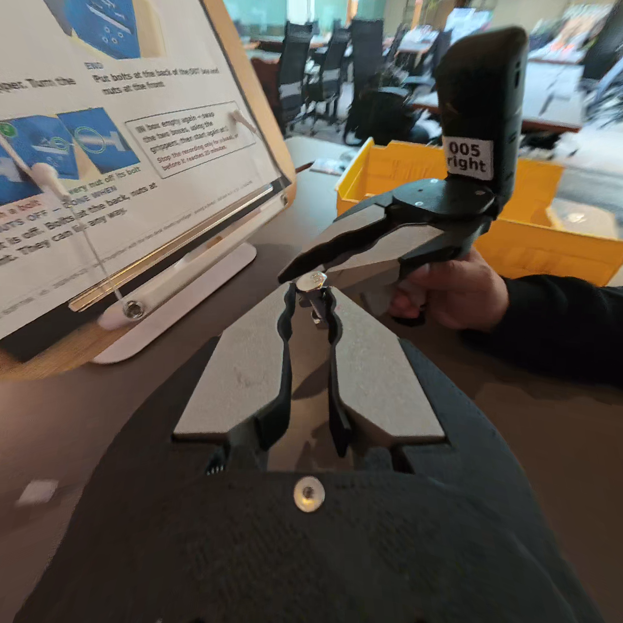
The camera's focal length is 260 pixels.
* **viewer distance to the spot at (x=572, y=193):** 2.454 m
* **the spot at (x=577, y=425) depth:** 0.223 m
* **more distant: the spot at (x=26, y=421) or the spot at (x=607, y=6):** The spot at (x=607, y=6)
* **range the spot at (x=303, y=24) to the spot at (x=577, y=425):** 3.012 m
